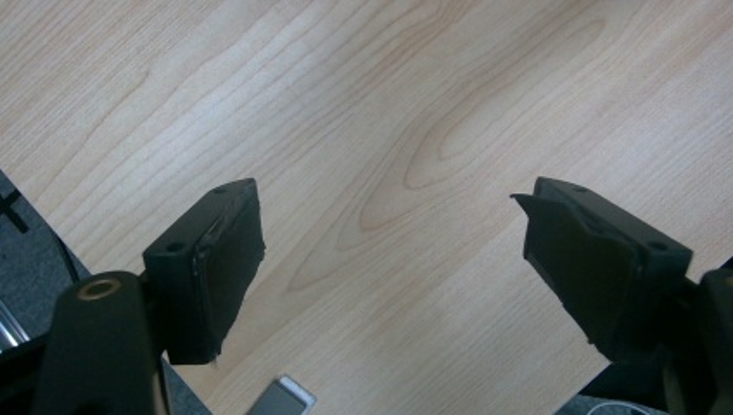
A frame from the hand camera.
estimated depth of the spot at (521,377):
187 mm.
depth to the spot at (377,28):
189 mm.
the spot at (210,374) depth (from camera):
189 mm.
est. distance the spot at (377,28) to the spot at (524,291):
152 mm.
